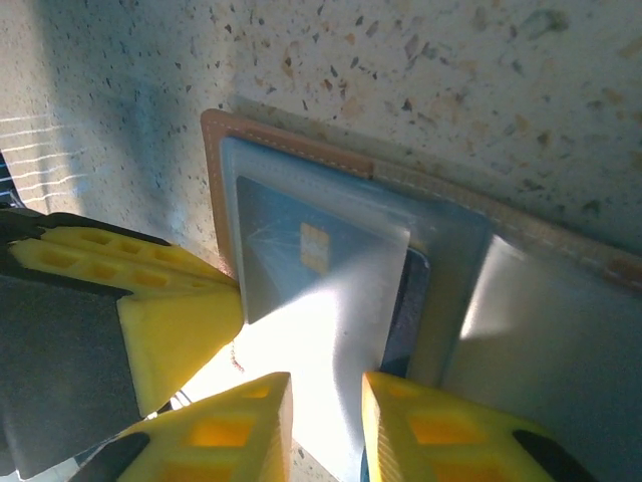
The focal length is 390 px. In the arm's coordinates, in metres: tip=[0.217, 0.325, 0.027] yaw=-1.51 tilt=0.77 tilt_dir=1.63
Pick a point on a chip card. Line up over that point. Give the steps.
Chip card: pixel (302, 252)
Going straight down, the gripper lands at: (355, 369)
Gap right in the image ≈ -0.016 m
Gap up in the image ≈ 0.027 m
Image right, in the arm's axes = (cos(yaw), sin(yaw)) = (cos(-1.51), sin(-1.51)) = (0.061, -0.998)
Image up, in the arm's axes = (-sin(yaw), cos(yaw)) = (0.998, 0.061)
Move = gap right * image right + gap up * image up = -0.016 * (0.061, -0.998) + 0.027 * (0.998, 0.061) = (0.026, 0.018) m
New position = tip + move = (0.217, 0.325) + (0.026, 0.018) = (0.243, 0.343) m
Length of the move = sqrt(0.026^2 + 0.018^2) = 0.032 m
Lined up already (within 0.02 m)? 0.032 >= 0.02, so no
